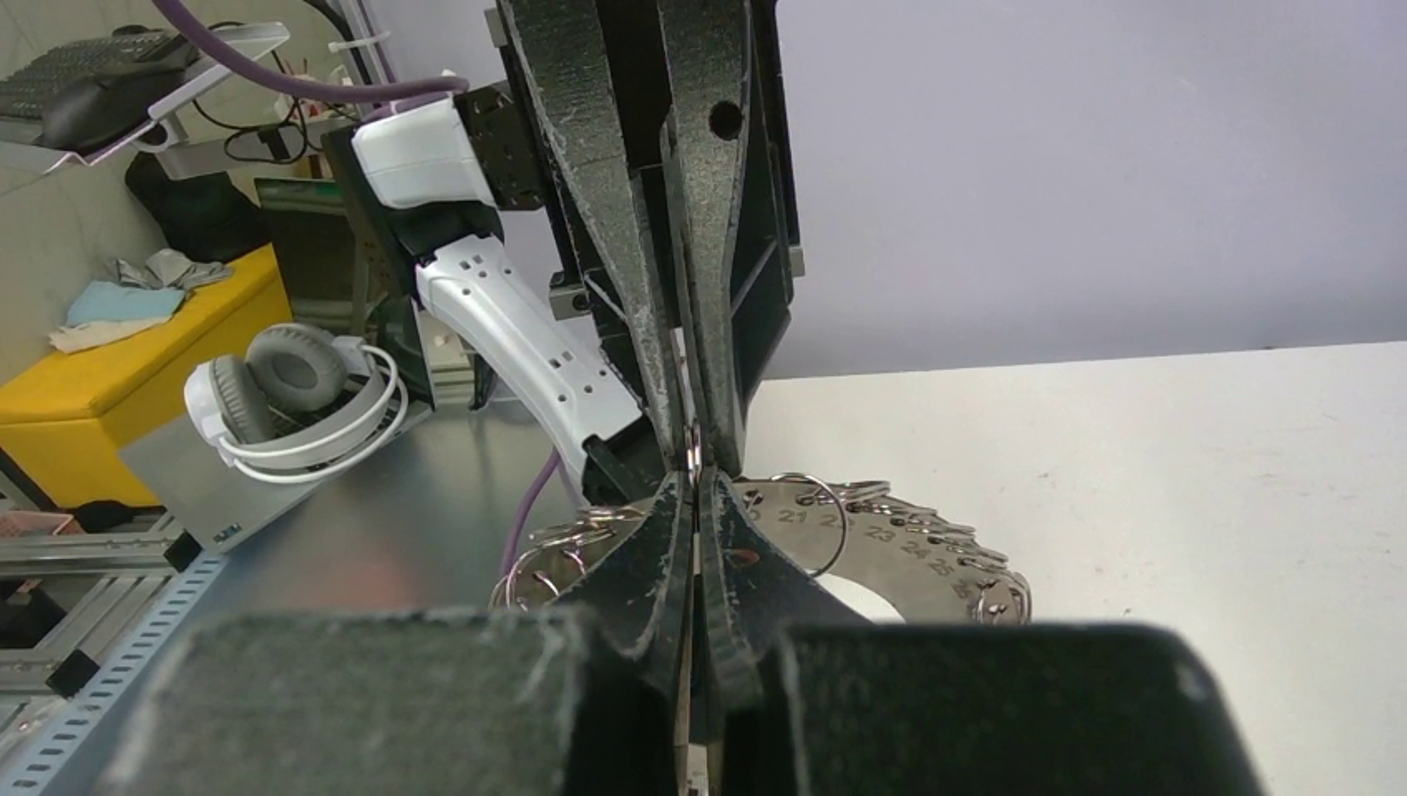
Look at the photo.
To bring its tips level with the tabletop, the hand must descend 32.7cm.
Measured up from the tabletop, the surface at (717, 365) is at 33.5cm.
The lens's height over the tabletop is 42.7cm.
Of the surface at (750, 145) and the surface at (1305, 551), the surface at (750, 145) is higher.
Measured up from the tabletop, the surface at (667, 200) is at 36.5cm.
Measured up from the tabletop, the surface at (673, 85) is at 39.0cm.
